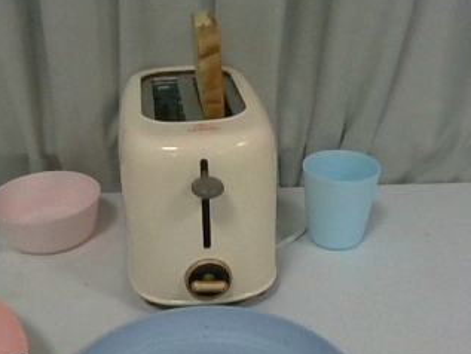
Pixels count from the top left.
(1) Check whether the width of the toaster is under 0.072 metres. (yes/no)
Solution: No.
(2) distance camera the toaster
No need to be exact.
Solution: Around 0.45 metres.
